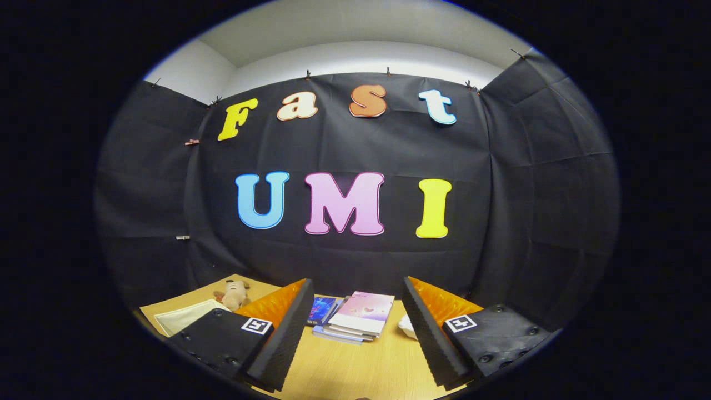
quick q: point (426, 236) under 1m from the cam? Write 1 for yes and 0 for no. 1
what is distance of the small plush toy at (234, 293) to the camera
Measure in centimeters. approx. 55.4cm
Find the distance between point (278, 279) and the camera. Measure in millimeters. approx. 849mm
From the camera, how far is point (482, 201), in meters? approx. 0.817m
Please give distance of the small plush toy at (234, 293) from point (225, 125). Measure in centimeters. approx. 119.8cm
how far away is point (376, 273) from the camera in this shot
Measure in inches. approx. 32.2in
